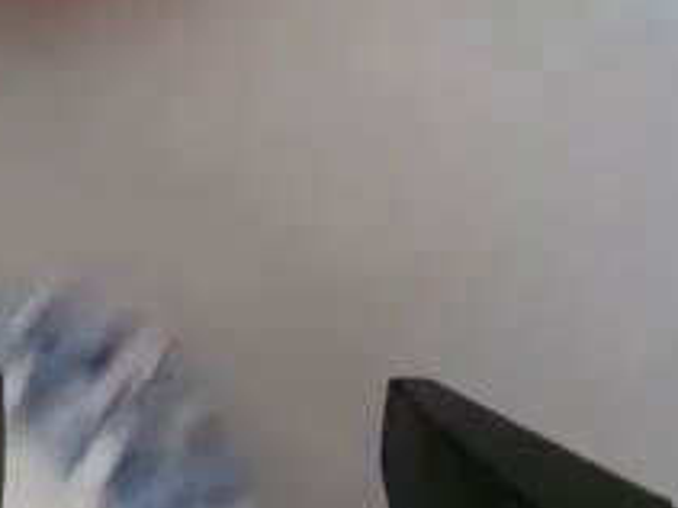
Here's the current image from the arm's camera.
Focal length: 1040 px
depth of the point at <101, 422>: 22.5 cm
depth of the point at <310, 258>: 28.2 cm
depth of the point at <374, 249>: 27.6 cm
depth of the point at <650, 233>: 25.4 cm
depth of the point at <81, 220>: 30.9 cm
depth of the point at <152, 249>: 30.0 cm
